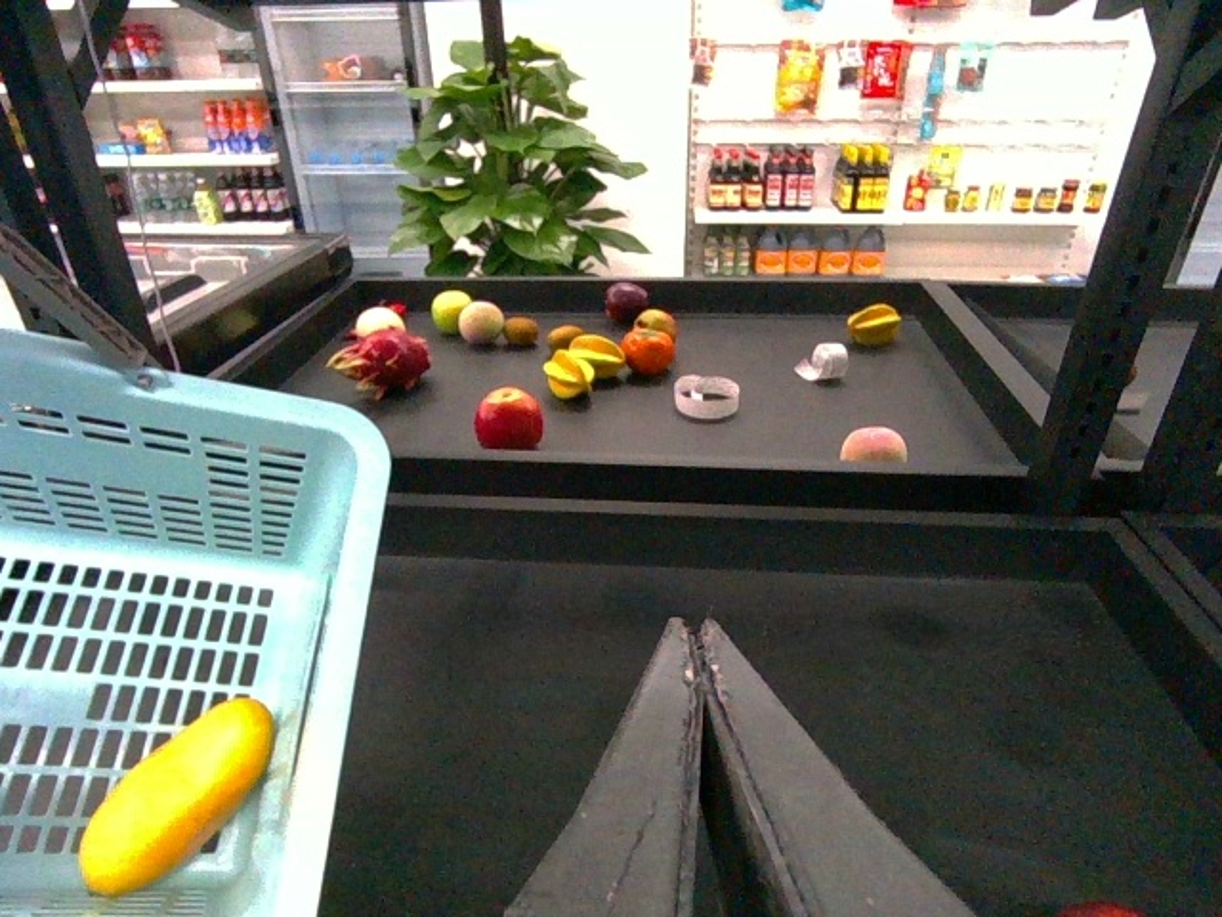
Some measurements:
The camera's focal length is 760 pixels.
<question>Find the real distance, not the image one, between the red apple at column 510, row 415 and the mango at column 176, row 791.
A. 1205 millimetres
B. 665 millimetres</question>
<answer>B</answer>
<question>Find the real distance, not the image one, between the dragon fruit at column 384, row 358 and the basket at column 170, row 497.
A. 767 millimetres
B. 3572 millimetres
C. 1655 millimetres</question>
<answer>A</answer>
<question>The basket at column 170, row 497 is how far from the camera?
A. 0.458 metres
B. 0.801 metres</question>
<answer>A</answer>
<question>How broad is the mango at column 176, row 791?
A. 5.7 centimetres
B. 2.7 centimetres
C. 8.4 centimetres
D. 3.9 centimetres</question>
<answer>A</answer>
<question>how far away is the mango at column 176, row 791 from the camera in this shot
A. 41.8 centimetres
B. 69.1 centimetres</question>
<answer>A</answer>
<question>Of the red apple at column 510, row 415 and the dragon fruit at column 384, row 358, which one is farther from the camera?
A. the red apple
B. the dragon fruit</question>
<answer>B</answer>
